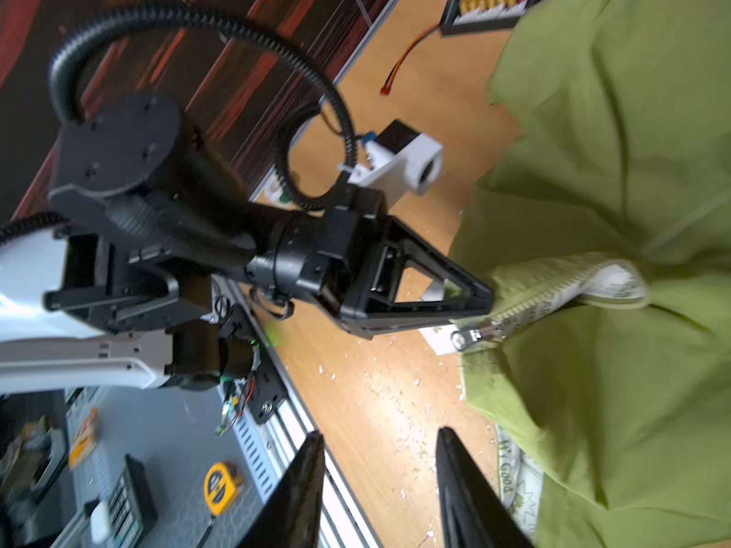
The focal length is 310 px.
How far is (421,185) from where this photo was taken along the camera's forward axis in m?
0.230

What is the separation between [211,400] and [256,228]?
0.480 meters

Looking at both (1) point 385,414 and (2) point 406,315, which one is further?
(1) point 385,414

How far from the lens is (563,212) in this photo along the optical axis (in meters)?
0.310

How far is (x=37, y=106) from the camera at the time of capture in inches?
16.94

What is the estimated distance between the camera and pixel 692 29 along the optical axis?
10.45 inches

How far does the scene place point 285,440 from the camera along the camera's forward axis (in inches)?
18.29

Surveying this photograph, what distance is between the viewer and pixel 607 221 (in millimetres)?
296

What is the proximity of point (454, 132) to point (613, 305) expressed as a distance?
31.4 centimetres

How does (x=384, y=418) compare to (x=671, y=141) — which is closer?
(x=671, y=141)

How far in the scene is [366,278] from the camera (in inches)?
6.98

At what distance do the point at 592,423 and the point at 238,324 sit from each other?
0.522 m

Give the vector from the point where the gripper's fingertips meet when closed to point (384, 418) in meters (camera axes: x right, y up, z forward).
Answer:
(0.023, -0.127, 0.306)

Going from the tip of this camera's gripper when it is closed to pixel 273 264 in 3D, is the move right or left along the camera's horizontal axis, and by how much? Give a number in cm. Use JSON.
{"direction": "left", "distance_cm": 5.8}

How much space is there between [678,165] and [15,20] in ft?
2.437

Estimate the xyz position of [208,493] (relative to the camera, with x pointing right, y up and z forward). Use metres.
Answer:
(-0.241, -0.317, 0.483)

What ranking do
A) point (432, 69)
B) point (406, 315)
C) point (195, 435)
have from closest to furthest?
point (406, 315), point (432, 69), point (195, 435)

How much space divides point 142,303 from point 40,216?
0.091 meters

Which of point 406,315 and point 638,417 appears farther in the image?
point 638,417

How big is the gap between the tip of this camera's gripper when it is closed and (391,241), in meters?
0.116

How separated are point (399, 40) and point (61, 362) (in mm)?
622

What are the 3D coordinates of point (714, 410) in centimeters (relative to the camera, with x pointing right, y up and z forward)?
(23.9, -8.7, 20.1)

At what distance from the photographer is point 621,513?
0.232 metres

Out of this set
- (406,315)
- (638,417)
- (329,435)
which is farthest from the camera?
(329,435)

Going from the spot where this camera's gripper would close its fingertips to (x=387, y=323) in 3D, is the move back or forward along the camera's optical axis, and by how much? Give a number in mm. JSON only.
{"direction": "forward", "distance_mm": 86}

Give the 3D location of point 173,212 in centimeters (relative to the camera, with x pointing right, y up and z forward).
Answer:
(-8.6, 2.6, 14.1)

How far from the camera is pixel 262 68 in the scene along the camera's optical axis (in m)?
0.562
